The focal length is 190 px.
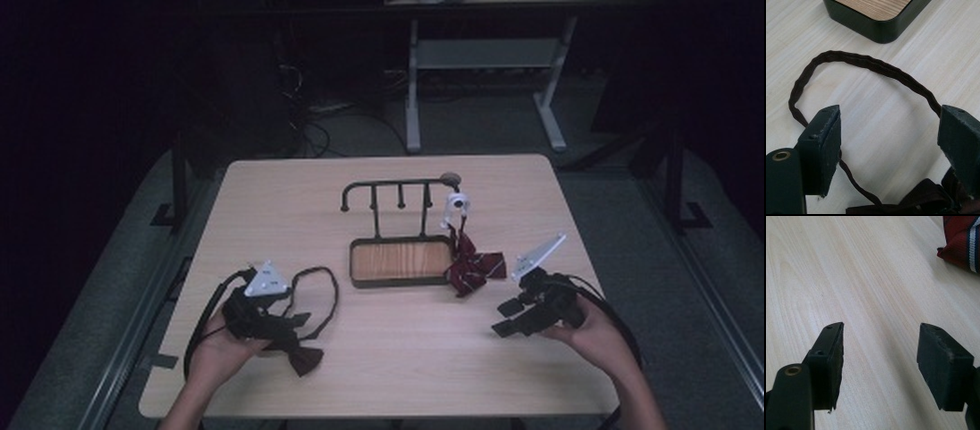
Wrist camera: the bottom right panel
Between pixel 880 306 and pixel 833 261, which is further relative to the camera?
pixel 833 261

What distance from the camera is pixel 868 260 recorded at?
0.589 feet

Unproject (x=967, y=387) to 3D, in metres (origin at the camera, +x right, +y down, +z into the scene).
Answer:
(0.035, 0.024, 0.074)

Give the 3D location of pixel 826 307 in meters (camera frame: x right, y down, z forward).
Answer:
(-0.043, -0.014, 0.176)

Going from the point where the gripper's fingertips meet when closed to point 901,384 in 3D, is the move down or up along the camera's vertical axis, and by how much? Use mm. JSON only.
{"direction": "down", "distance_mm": 38}

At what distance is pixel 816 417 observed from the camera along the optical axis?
15.3 cm

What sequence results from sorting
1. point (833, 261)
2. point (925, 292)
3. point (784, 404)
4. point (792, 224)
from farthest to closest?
point (792, 224)
point (833, 261)
point (925, 292)
point (784, 404)

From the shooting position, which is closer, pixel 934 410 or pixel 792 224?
pixel 934 410

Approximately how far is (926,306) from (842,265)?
8.7 cm

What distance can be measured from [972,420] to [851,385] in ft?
0.33

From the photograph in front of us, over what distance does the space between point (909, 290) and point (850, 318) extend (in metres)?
0.06

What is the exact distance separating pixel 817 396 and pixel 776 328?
131mm

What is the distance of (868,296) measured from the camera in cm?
17.1

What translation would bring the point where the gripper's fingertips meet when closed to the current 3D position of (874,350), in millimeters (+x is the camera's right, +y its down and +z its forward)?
(-1, 14, 46)

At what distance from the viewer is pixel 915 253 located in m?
0.17

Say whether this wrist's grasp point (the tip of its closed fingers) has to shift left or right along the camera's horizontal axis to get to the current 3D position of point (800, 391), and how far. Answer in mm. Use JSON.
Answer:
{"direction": "left", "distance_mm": 25}

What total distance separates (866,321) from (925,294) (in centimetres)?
5.4

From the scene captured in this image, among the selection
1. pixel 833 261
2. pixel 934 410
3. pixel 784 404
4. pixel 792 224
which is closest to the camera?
pixel 784 404

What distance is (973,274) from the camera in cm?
15.8

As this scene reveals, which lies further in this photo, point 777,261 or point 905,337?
point 777,261

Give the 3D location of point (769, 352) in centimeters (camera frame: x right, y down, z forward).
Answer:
(-9.8, 2.7, 17.7)

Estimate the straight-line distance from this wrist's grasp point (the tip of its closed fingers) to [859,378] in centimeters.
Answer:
5.7

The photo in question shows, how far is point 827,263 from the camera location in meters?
0.19

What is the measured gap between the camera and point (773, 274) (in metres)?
0.20

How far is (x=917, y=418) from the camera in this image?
140mm

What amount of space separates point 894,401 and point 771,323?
13.5cm

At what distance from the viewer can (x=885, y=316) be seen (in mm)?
164
